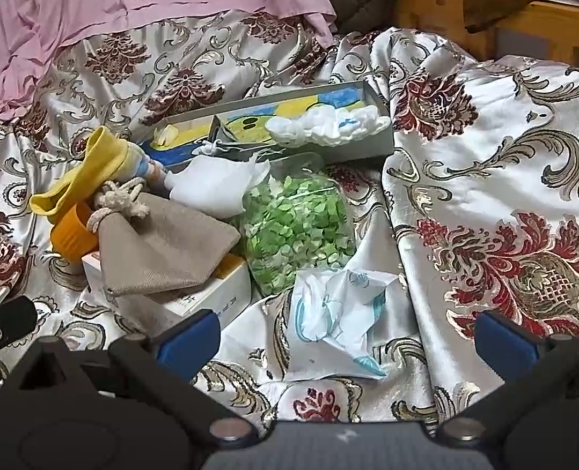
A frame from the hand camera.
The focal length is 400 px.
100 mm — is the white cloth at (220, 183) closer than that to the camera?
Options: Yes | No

No

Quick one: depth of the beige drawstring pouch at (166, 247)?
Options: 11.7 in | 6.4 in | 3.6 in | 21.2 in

11.7 in

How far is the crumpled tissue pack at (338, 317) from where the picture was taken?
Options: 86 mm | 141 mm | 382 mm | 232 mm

232 mm

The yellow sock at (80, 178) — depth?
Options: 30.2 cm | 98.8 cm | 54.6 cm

30.2 cm

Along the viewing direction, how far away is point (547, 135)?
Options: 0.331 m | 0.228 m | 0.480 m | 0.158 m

0.331 m

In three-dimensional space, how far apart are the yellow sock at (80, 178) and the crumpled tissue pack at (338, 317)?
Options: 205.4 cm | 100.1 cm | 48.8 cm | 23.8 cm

23.8 cm

